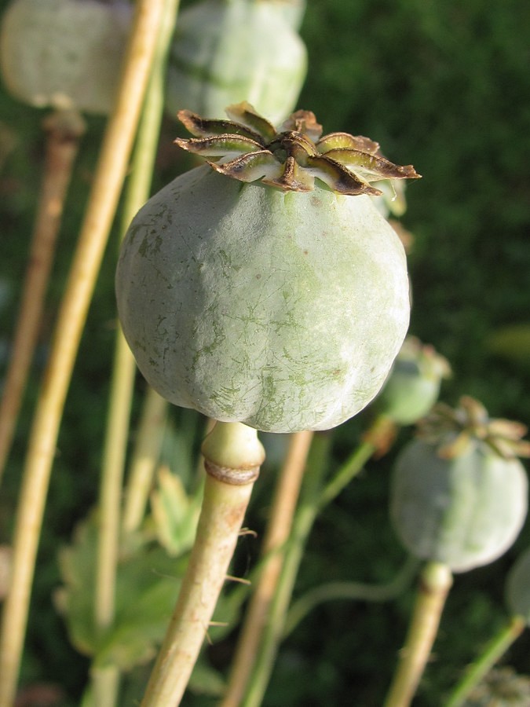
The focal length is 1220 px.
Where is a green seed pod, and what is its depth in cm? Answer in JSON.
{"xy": [265, 279], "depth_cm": 16.9}
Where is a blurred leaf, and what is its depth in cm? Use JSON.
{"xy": [133, 598], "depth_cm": 29.5}
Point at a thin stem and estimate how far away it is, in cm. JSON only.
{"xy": [144, 459], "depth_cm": 32.8}
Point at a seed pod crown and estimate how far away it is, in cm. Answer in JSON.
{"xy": [288, 152], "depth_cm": 17.3}
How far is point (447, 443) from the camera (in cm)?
25.3
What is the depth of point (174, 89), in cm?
25.8
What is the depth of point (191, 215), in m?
0.171
